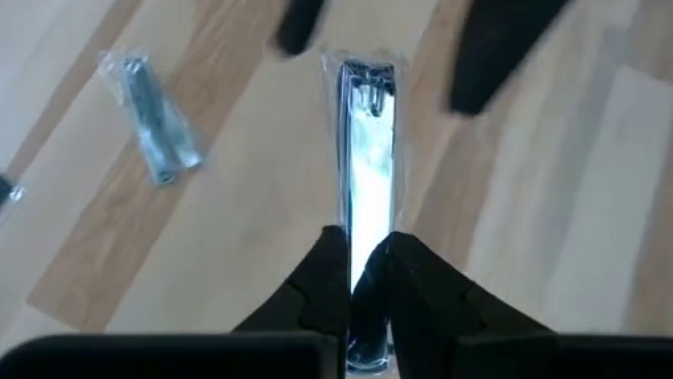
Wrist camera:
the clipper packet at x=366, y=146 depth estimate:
11.1 cm
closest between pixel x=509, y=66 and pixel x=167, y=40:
Pixel x=509, y=66
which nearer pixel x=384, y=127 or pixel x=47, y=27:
Pixel x=384, y=127
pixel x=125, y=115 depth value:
26.1 cm
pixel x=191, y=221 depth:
25.0 cm
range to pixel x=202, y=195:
25.4 cm
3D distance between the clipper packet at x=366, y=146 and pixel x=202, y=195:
16.8 cm
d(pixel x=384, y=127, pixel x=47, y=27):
27.0 cm
